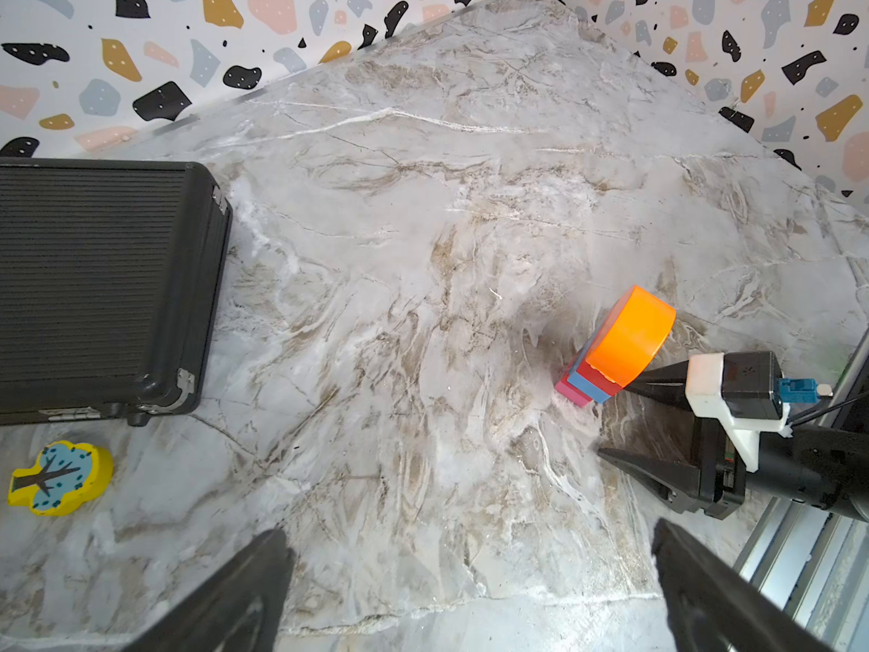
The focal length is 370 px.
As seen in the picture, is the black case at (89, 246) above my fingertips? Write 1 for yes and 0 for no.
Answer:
1.
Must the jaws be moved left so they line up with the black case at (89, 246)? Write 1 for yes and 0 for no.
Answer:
1
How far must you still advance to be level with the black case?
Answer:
22.7 cm.
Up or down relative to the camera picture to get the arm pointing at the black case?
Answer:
Up.
